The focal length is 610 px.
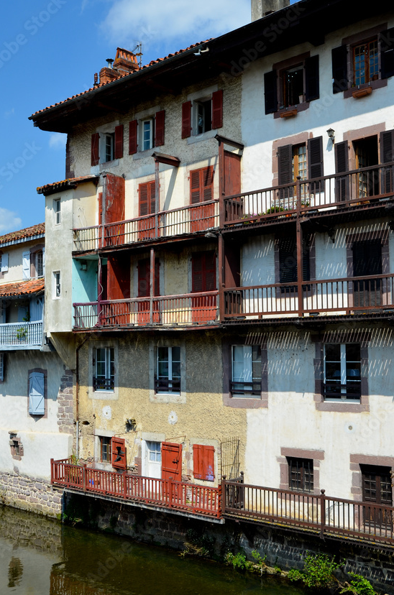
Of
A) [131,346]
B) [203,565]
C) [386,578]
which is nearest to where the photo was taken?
[386,578]

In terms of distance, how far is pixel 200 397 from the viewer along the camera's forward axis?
852 inches

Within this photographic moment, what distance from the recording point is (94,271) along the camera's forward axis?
26.0 m

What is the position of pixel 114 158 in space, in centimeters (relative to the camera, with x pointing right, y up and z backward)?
(-350, 590, -2602)

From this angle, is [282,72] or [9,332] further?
[9,332]

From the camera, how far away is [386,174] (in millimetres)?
17998

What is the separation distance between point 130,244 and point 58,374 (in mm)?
7353

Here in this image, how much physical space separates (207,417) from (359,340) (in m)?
6.29

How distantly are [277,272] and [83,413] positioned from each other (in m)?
10.8

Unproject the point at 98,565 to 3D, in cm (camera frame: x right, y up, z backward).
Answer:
(-336, -920, -2075)

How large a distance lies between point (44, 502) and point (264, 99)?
18.9 meters

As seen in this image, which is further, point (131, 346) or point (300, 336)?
point (131, 346)

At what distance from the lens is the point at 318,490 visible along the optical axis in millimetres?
18554

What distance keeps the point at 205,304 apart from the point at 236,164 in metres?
4.97

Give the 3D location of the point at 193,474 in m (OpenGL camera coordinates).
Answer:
(-0.14, -6.32, -21.71)

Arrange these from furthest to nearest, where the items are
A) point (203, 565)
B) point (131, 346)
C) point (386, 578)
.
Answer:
point (131, 346)
point (203, 565)
point (386, 578)

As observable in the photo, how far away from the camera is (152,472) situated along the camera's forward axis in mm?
23134

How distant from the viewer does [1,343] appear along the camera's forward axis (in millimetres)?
28399

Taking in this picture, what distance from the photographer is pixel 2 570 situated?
68.9ft

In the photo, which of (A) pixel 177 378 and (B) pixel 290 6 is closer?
(B) pixel 290 6

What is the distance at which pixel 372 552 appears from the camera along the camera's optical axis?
17.0 metres

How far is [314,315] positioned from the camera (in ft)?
60.6

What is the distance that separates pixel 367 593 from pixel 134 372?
37.3ft
